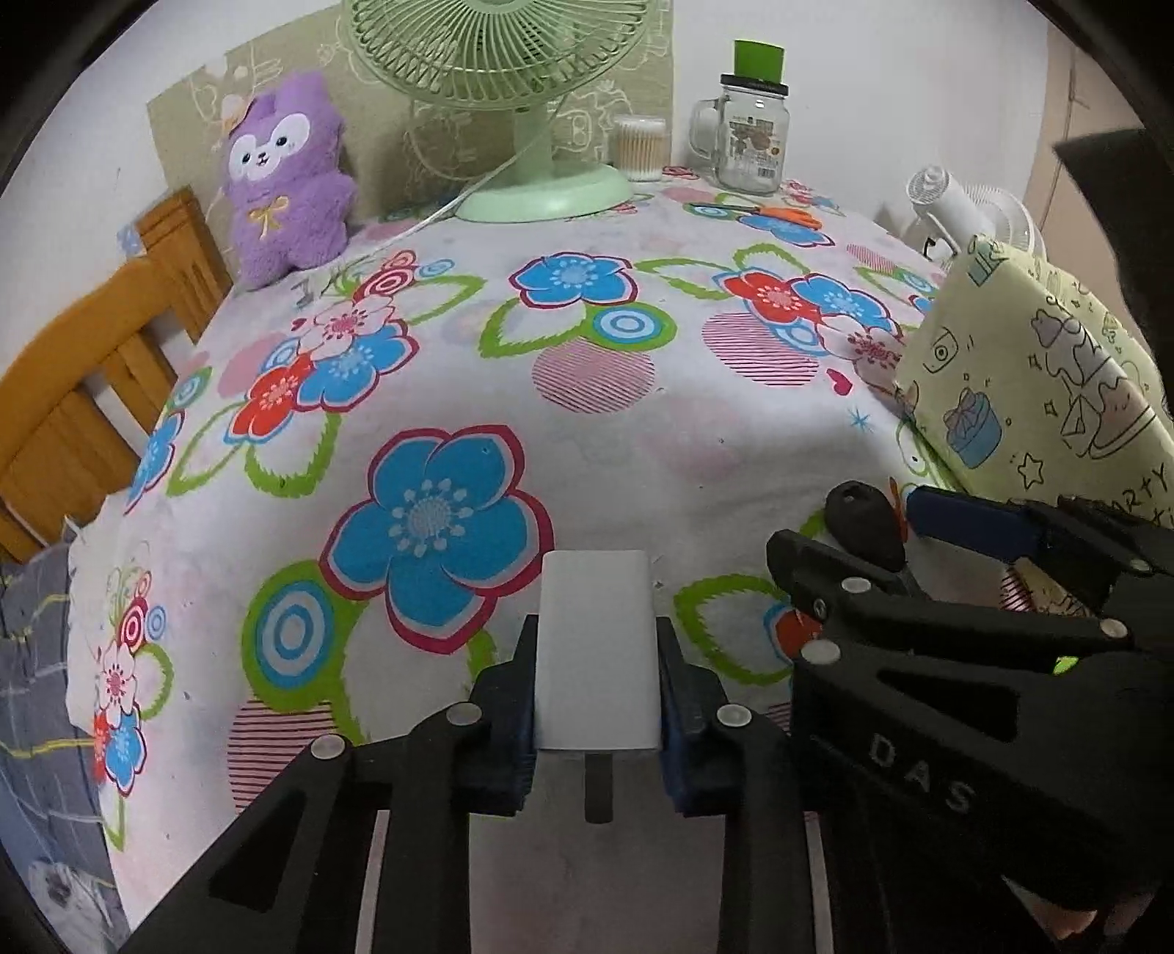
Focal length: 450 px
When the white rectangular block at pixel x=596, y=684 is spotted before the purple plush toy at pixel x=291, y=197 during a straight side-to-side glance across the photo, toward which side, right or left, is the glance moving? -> left
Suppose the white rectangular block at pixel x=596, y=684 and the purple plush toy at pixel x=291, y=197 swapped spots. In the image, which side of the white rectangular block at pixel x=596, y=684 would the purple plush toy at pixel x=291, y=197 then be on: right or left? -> right
